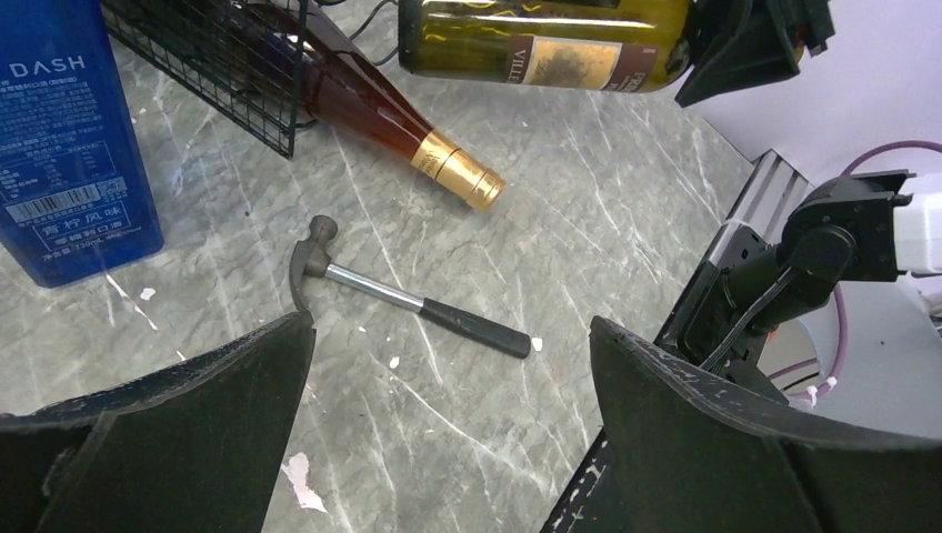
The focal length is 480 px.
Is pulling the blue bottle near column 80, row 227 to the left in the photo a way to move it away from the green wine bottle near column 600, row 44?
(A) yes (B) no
(A)
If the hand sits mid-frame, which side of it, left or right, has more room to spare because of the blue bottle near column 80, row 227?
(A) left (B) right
(B)
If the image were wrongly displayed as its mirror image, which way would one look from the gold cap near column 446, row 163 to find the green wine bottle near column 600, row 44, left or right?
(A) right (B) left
(B)
